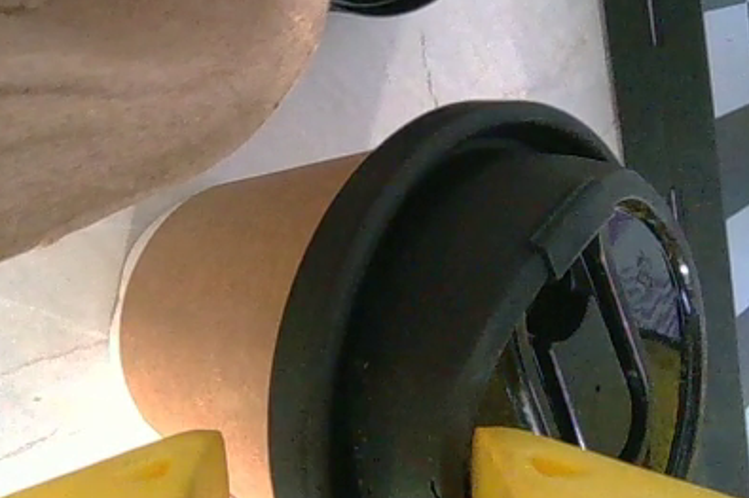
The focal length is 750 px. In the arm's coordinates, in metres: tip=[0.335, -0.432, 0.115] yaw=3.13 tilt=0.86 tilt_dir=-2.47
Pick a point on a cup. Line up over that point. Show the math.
Cup: pixel (313, 337)
Going straight down, the gripper lands at: (346, 469)
Offset right in the picture ≈ -0.005 m
Offset up in the picture ≈ 0.017 m
Picture right, in the arm's axes = (cos(yaw), sin(yaw)) = (cos(3.13), sin(3.13)) = (-1.000, 0.012)
Picture up, in the arm's axes = (-sin(yaw), cos(yaw)) = (-0.012, -1.000)
Move = offset right × picture right + offset up × picture up = -0.005 × (-1.000, 0.012) + 0.017 × (-0.012, -1.000) = (0.005, -0.017) m
Target = tip + move = (0.335, -0.432) + (0.005, -0.017) = (0.340, -0.449) m
Distance to move = √(0.005² + (-0.017)²) = 0.018 m
Already lined up (within 0.02 m)? 0.018 < 0.02, so yes
